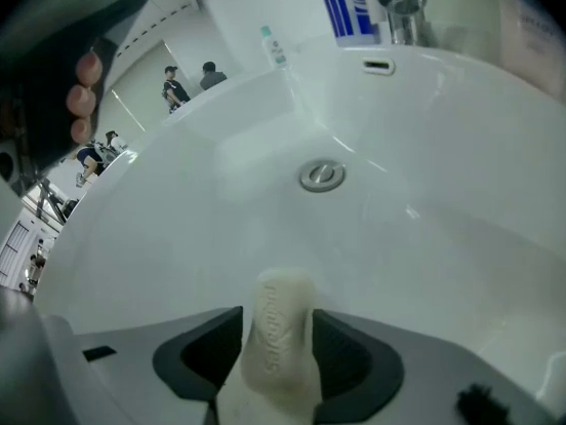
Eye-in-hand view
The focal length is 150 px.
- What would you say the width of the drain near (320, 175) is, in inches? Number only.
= 2.5
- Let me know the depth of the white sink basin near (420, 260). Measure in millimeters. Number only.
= 109
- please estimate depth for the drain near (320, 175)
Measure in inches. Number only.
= 8.2
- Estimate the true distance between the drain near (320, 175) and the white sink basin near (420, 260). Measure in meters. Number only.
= 0.162
